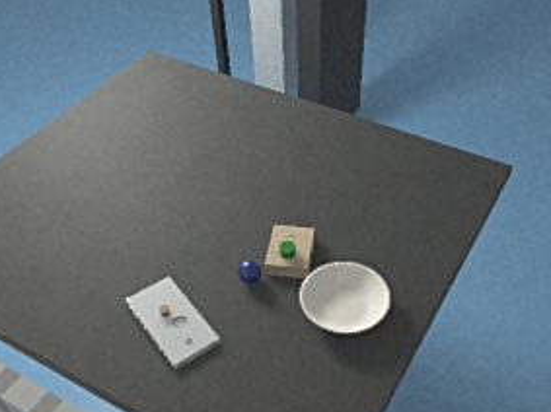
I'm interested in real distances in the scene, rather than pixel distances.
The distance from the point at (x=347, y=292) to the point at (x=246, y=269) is 16.9 cm.
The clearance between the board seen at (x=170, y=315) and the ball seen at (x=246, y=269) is 8.9 cm.
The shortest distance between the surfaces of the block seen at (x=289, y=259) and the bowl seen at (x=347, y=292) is 1.7 cm.
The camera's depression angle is 43°.
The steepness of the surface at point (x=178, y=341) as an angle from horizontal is 1°.
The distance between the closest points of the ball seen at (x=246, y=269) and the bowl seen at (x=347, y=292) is 7.5 cm.
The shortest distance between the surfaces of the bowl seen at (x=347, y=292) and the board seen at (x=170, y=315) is 13.5 cm.
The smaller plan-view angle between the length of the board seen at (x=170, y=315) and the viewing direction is 33°.
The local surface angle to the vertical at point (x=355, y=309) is 89°.
